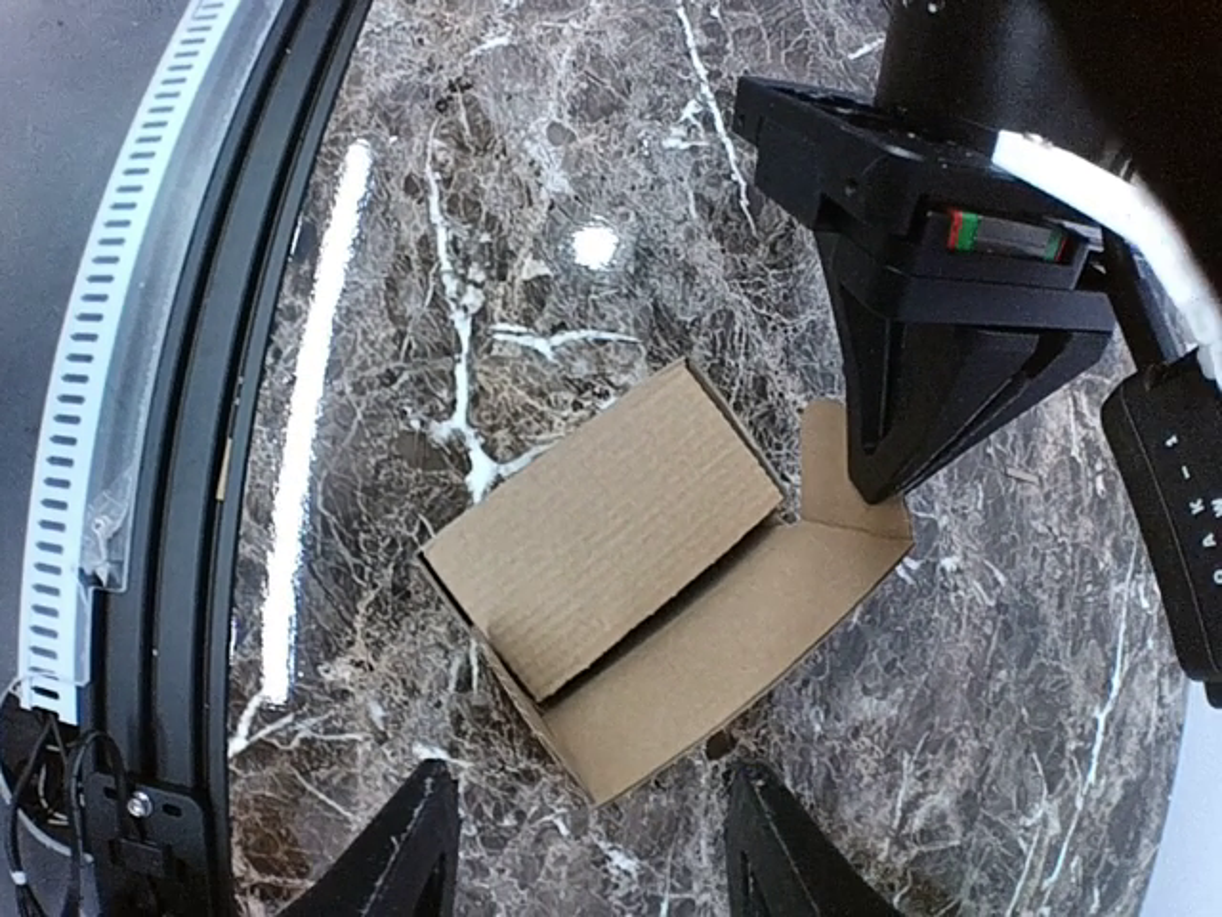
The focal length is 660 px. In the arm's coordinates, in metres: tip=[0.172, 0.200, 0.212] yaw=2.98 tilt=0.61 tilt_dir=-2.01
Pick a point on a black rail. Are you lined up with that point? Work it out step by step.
Black rail: pixel (193, 480)
Spot straight below the gripper: (534, 678)
Gap right in the picture: about -0.157 m
Gap up in the picture: about 0.067 m
Picture right, in the arm's axes = (cos(yaw), sin(yaw)) = (cos(2.98), sin(2.98)) = (-0.987, 0.161)
Picture up, in the arm's axes = (-sin(yaw), cos(yaw)) = (-0.161, -0.987)
Move = gap right * picture right + gap up * picture up = -0.157 * (-0.987, 0.161) + 0.067 * (-0.161, -0.987) = (0.144, -0.091) m
Goal = tip + move = (0.172, 0.200) + (0.144, -0.091) = (0.316, 0.109) m
Length of the move = sqrt(0.144^2 + (-0.091)^2) = 0.170 m
Lined up (within 0.02 m)? 0.170 >= 0.02, so no
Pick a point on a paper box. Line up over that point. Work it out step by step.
Paper box: pixel (611, 554)
Spot straight below the gripper: (534, 678)
Gap right in the picture: about 0.023 m
Gap up in the picture: about 0.037 m
Picture right, in the arm's axes = (cos(yaw), sin(yaw)) = (cos(2.98), sin(2.98)) = (-0.987, 0.161)
Picture up, in the arm's axes = (-sin(yaw), cos(yaw)) = (-0.161, -0.987)
Move = gap right * picture right + gap up * picture up = 0.023 * (-0.987, 0.161) + 0.037 * (-0.161, -0.987) = (-0.029, -0.033) m
Goal = tip + move = (0.172, 0.200) + (-0.029, -0.033) = (0.143, 0.167) m
Length of the move = sqrt((-0.029)^2 + (-0.033)^2) = 0.044 m
Lined up before moving (within 0.02 m)? 0.044 >= 0.02, so no
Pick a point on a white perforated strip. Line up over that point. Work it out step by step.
White perforated strip: pixel (96, 316)
Spot straight below the gripper: (534, 678)
Gap right in the picture: about -0.227 m
Gap up in the picture: about 0.150 m
Picture right, in the arm's axes = (cos(yaw), sin(yaw)) = (cos(2.98), sin(2.98)) = (-0.987, 0.161)
Picture up, in the arm's axes = (-sin(yaw), cos(yaw)) = (-0.161, -0.987)
Move = gap right * picture right + gap up * picture up = -0.227 * (-0.987, 0.161) + 0.150 * (-0.161, -0.987) = (0.200, -0.185) m
Goal = tip + move = (0.172, 0.200) + (0.200, -0.185) = (0.372, 0.015) m
Length of the move = sqrt(0.200^2 + (-0.185)^2) = 0.272 m
Lined up before moving (within 0.02 m)? 0.272 >= 0.02, so no
